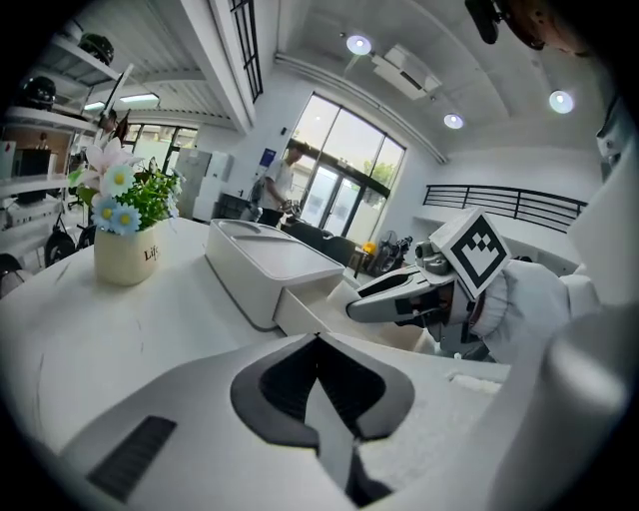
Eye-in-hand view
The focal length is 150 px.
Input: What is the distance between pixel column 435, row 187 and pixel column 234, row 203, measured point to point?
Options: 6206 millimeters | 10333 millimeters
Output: 6206 millimeters
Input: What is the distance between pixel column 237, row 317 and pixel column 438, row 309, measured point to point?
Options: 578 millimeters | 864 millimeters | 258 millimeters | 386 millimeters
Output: 258 millimeters
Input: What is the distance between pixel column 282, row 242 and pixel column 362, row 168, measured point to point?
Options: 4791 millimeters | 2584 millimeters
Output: 4791 millimeters
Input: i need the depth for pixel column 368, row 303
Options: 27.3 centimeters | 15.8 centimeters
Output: 15.8 centimeters
